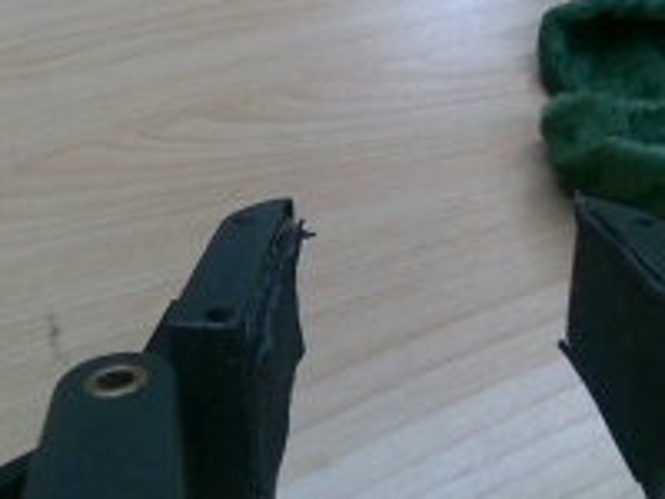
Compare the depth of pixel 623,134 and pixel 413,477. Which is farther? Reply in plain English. I'd go with pixel 623,134.
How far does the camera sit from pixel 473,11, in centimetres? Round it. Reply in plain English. Maybe 28cm.
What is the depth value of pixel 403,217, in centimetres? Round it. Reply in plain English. Looks like 23cm.
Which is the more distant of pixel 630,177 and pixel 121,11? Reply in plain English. Pixel 121,11 sits farther back.
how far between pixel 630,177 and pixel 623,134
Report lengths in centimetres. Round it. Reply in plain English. 2cm
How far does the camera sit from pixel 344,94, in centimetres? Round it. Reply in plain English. It's 26cm away.
